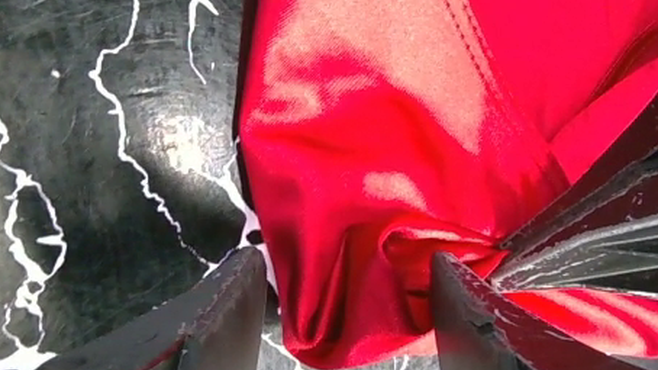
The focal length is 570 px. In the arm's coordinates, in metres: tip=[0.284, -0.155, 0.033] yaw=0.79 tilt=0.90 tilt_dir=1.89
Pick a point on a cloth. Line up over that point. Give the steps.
Cloth: pixel (480, 6)
Spot straight below the gripper: (329, 258)
Offset right in the picture ≈ 0.060 m
Offset up in the picture ≈ 0.079 m
Picture right, in the arm's axes = (cos(yaw), sin(yaw)) = (cos(0.79), sin(0.79)) = (0.704, 0.710)
Picture up, in the arm's axes = (-sin(yaw), cos(yaw)) = (-0.710, 0.704)
Move = offset right × picture right + offset up × picture up = 0.060 × (0.704, 0.710) + 0.079 × (-0.710, 0.704) = (-0.014, 0.098) m
Target = tip + move = (0.284, -0.155) + (-0.014, 0.098) = (0.270, -0.057) m
Length of the move = √((-0.014)² + 0.098²) = 0.099 m
Lined up before the move (within 0.02 m)? 0.099 ≥ 0.02, so no
